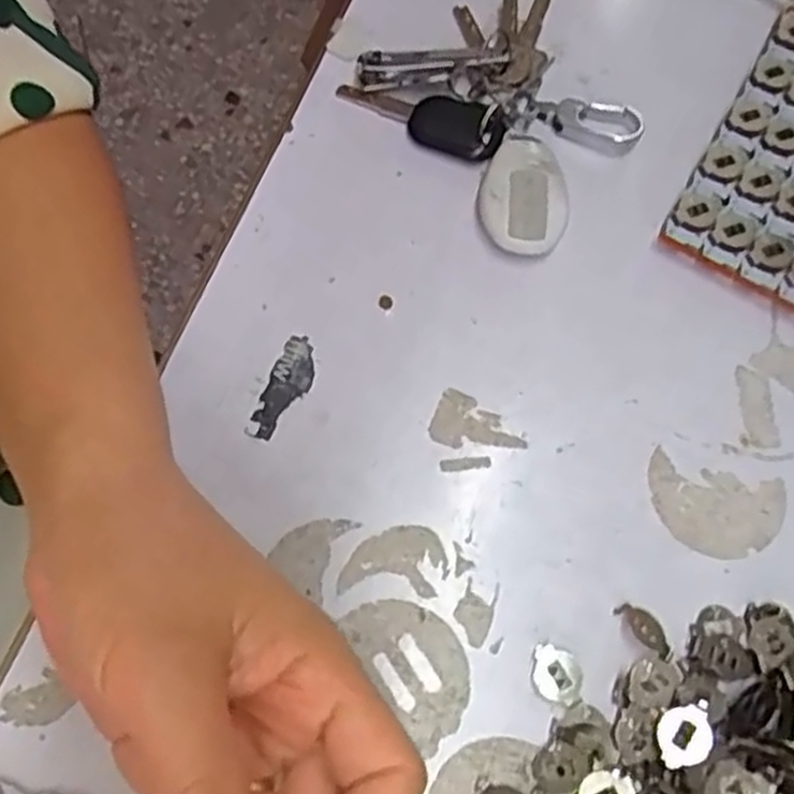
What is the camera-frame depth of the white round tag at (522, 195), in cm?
35.5
